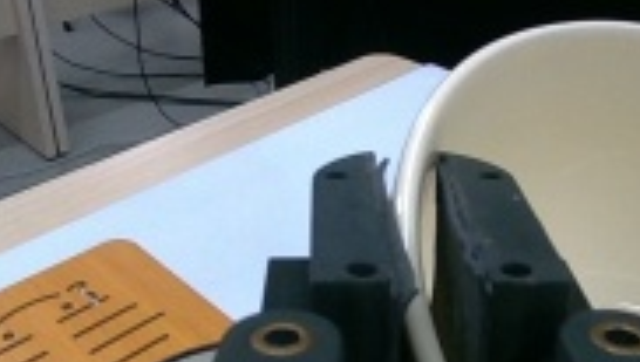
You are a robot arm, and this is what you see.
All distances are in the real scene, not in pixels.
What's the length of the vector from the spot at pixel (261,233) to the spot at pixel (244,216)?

21 millimetres

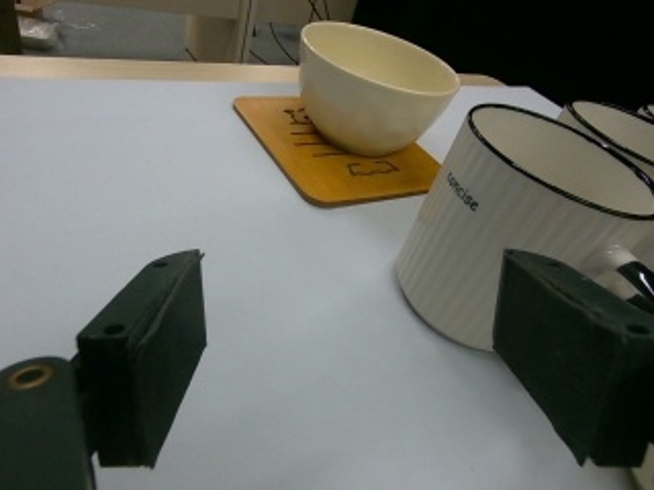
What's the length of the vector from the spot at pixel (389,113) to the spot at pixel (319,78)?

51 millimetres

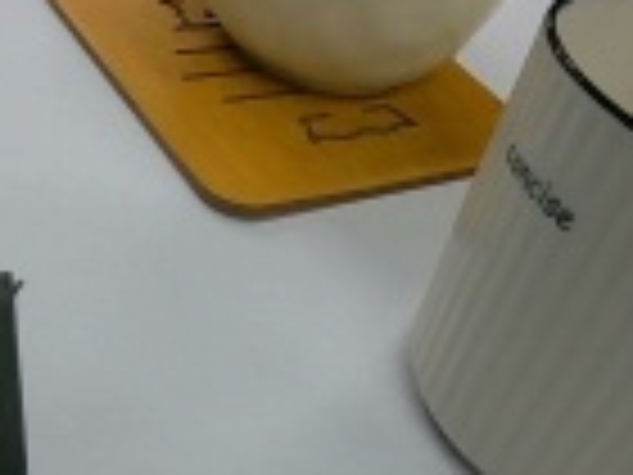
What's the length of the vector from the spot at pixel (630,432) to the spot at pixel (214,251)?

118 millimetres

